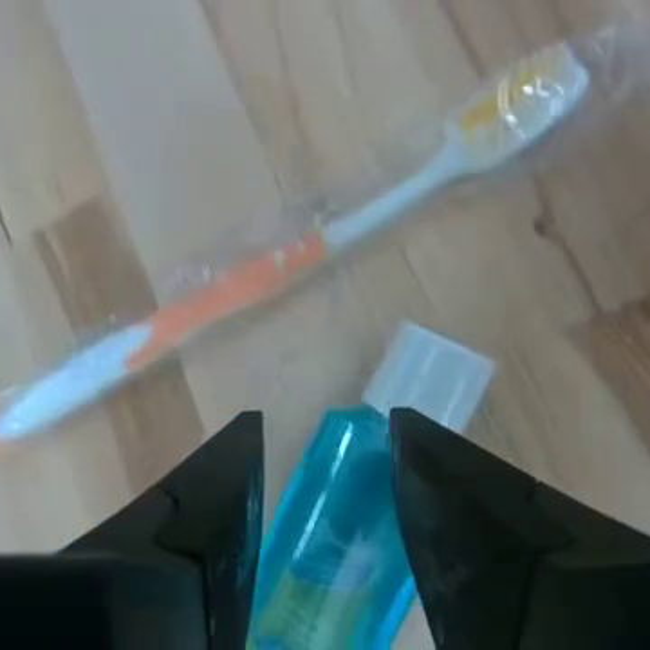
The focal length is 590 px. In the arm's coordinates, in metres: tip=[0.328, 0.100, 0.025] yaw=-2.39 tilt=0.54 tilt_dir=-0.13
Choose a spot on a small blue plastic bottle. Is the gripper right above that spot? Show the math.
Small blue plastic bottle: pixel (333, 524)
Spot straight below the gripper: (359, 421)
Gap right in the image ≈ -0.006 m
Gap up in the image ≈ -0.023 m
Image right, in the arm's axes = (cos(yaw), sin(yaw)) = (cos(-2.39), sin(-2.39)) = (-0.731, -0.683)
Image up, in the arm's axes = (-sin(yaw), cos(yaw)) = (0.683, -0.731)
Move = gap right · image right + gap up · image up = -0.006 · (-0.731, -0.683) + (-0.023) · (0.683, -0.731) = (-0.011, 0.021) m
Goal = tip + move = (0.328, 0.100) + (-0.011, 0.021) = (0.317, 0.121) m
Length of the move = √((-0.011)² + 0.021²) = 0.024 m
Lined up (within 0.02 m)? 0.024 ≥ 0.02, so no
